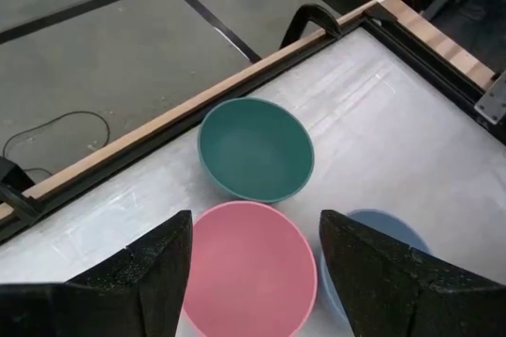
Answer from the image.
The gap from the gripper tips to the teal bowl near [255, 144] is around 33.9 cm.
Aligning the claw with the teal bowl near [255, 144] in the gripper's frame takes 2.6 cm to the right and 5.8 cm down.
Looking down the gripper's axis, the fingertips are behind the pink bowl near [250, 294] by 18.8 cm.
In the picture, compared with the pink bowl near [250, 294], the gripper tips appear higher.
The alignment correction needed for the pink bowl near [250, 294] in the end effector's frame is 1.4 cm to the right and 20.1 cm down.
